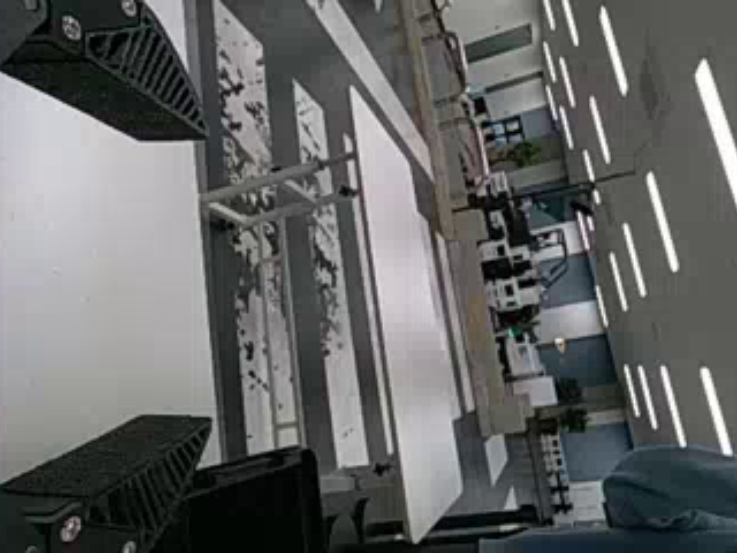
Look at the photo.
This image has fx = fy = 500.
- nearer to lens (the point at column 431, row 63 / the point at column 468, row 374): the point at column 468, row 374
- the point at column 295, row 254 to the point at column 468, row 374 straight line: 4.3 m
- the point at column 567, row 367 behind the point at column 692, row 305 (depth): 3.9 m
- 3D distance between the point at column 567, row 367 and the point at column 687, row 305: 4.0 m
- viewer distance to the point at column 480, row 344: 6.9 m
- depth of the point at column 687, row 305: 5.5 m
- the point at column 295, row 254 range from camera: 2.5 m
